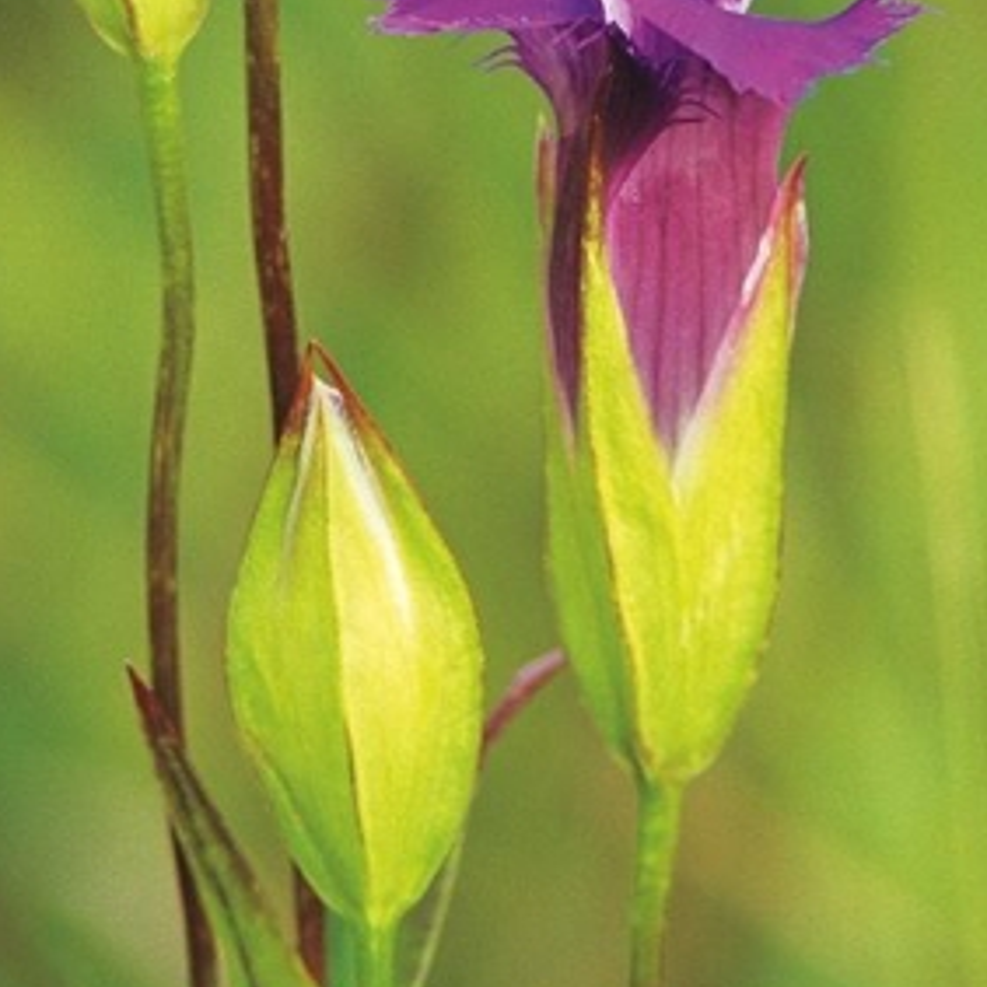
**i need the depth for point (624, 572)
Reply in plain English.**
The estimated depth of point (624, 572) from the camera is 253 mm.

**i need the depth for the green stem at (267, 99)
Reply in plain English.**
The estimated depth of the green stem at (267, 99) from the camera is 241 mm.

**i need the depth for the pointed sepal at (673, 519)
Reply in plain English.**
The estimated depth of the pointed sepal at (673, 519) from the camera is 252 mm.

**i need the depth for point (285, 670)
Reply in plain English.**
The estimated depth of point (285, 670) from the camera is 249 mm.

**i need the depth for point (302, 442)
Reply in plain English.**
The estimated depth of point (302, 442) from the camera is 242 mm.

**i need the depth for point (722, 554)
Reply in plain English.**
The estimated depth of point (722, 554) from the camera is 254 mm.

